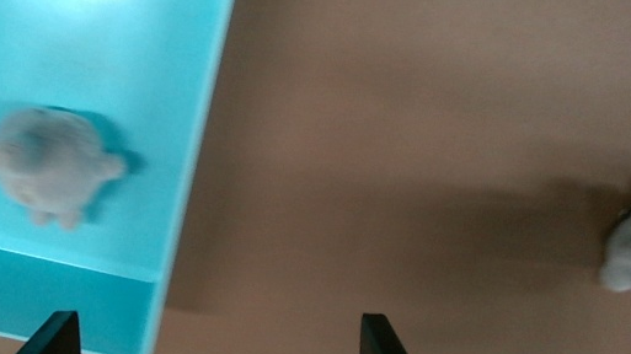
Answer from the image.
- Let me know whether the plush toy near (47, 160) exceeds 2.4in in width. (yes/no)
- yes
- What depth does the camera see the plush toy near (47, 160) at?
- I'd say 0.355m.
